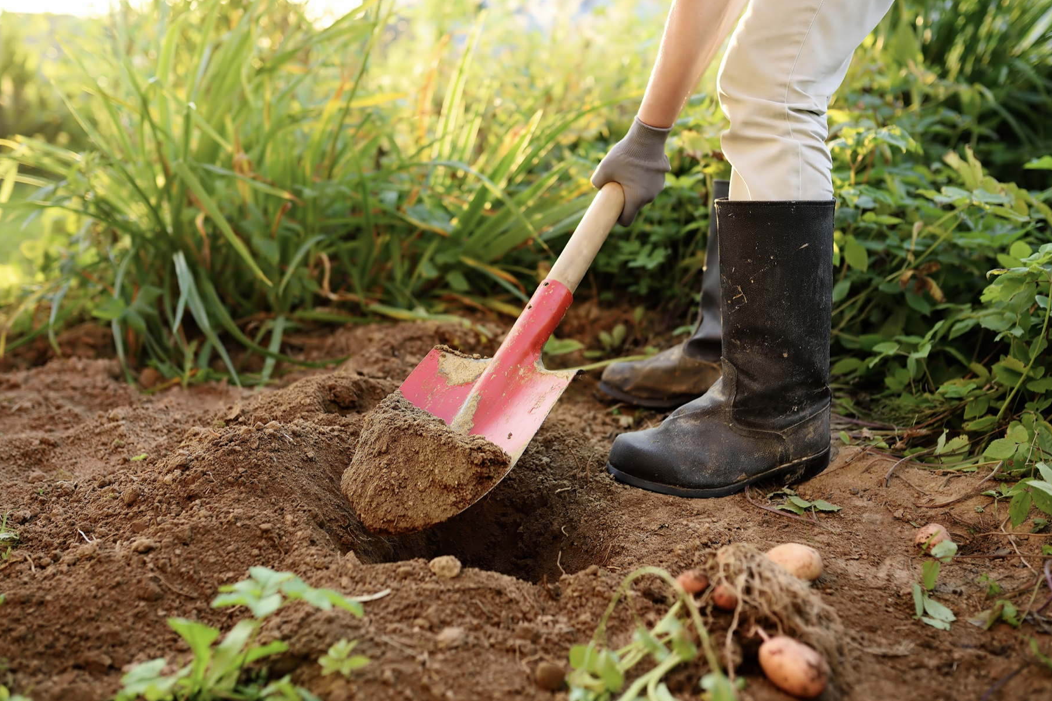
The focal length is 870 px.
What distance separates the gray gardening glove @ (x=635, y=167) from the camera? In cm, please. approx. 121 centimeters
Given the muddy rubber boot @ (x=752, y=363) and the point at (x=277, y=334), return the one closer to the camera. the muddy rubber boot @ (x=752, y=363)
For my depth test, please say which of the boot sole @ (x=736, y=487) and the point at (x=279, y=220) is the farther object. the point at (x=279, y=220)
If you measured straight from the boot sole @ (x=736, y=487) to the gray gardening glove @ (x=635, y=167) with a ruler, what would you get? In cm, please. approx. 46 centimeters
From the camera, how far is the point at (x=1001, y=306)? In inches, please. approx. 46 inches
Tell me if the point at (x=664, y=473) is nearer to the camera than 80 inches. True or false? true
